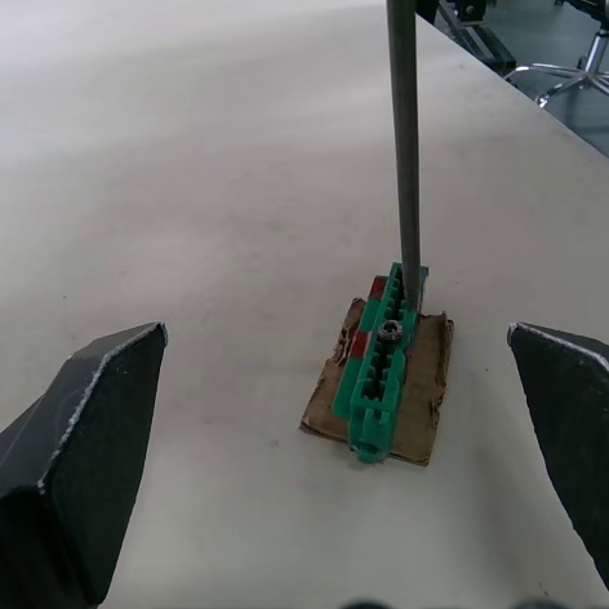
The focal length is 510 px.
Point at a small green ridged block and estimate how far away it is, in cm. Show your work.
Pixel: (369, 392)
Edge pixels: (348, 356), (404, 367)
Span in the image = sqrt((404 - 348)**2 + (367 - 356)**2) = 57 px
Actual span ~ 1.2 cm
Depth = focal length * actual span / span in the image = 510 * 1.2 / 57 = 10.7 cm
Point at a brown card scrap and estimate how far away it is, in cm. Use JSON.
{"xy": [426, 368], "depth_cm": 11.2}
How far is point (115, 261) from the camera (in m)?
0.156
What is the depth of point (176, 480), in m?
0.102
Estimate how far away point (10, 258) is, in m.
0.161
